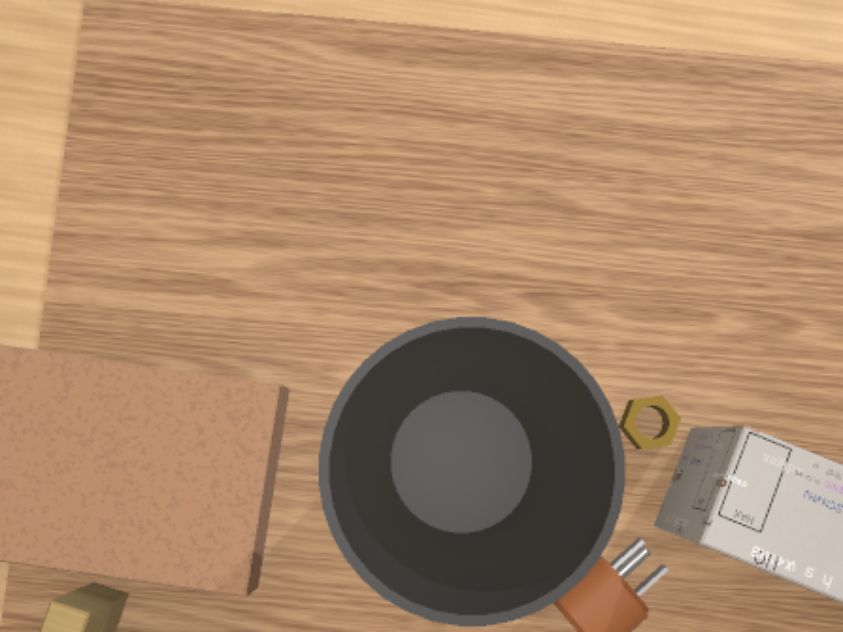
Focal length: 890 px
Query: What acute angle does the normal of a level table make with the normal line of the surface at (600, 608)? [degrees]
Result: 2°
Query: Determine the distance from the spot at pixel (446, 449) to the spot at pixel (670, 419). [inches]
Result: 3.4 inches
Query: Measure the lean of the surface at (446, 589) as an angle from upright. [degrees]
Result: 8°
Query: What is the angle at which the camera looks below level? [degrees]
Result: 82°
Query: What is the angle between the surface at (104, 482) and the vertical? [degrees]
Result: 90°
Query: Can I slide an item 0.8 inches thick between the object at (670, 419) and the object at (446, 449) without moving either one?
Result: yes
